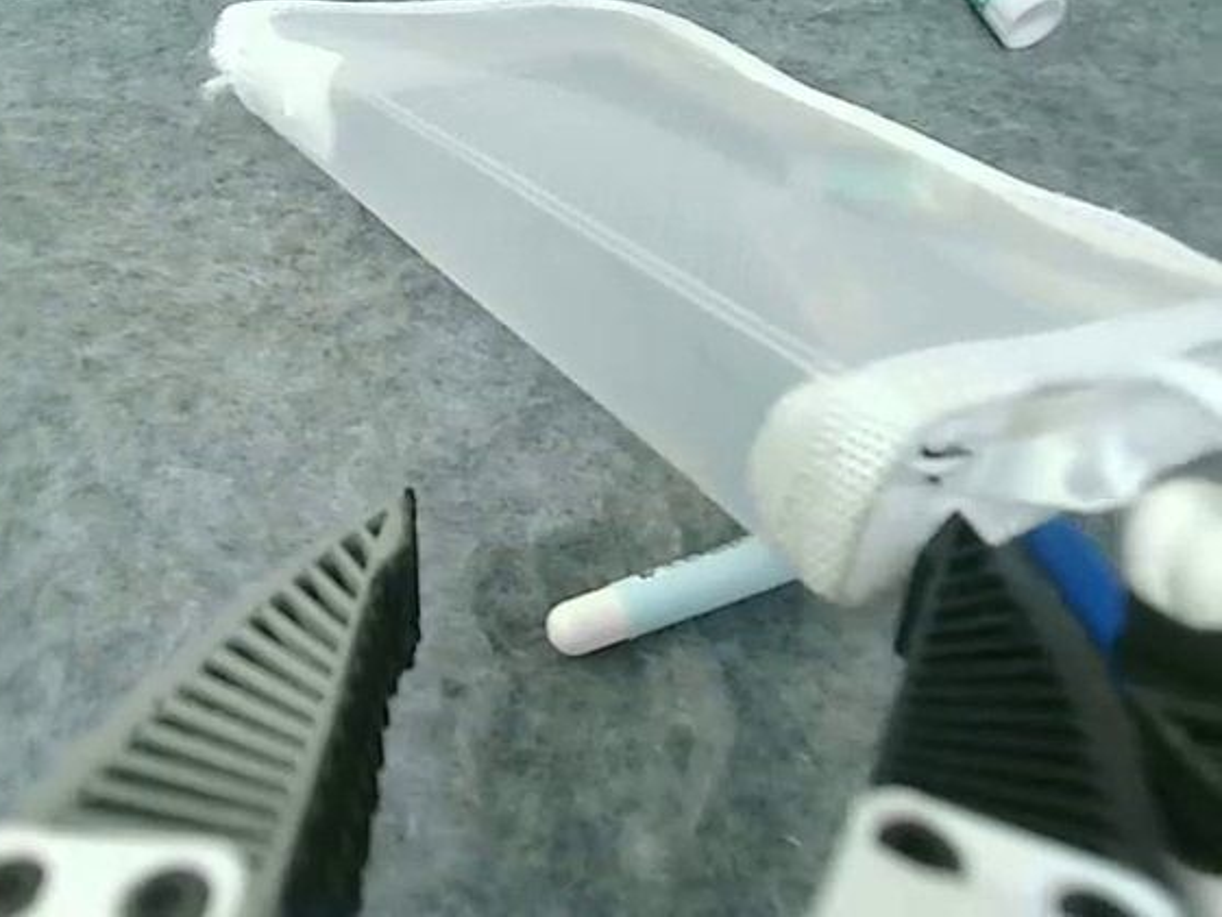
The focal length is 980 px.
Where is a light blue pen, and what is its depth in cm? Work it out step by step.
Location: (634, 606)
Opposite edges: (659, 570), (676, 622)
Apparent size = √((676 - 659)² + (622 - 570)²) = 55 px
Physical size ≈ 1.1 cm
Distance from the camera = focal length · physical size / apparent size = 980 · 1.1 / 55 = 19.6 cm
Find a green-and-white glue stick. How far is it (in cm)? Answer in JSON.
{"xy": [1031, 18], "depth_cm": 28.4}
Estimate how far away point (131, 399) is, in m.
0.220
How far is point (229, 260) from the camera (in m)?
0.241
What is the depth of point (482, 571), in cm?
20.1
